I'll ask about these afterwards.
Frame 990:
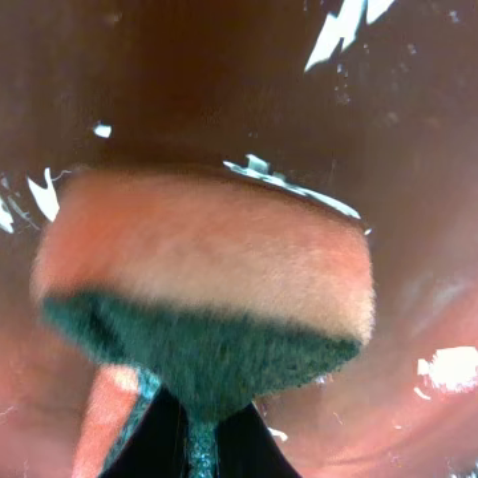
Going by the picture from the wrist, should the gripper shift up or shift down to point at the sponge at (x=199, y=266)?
Up from the camera's view.

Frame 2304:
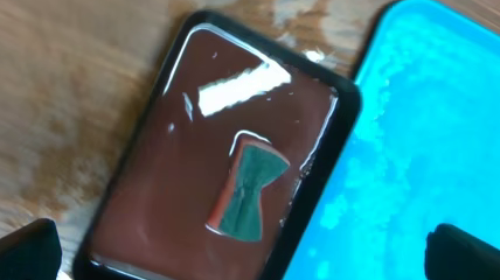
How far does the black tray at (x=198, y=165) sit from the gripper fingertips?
Looks like 28.1 centimetres.

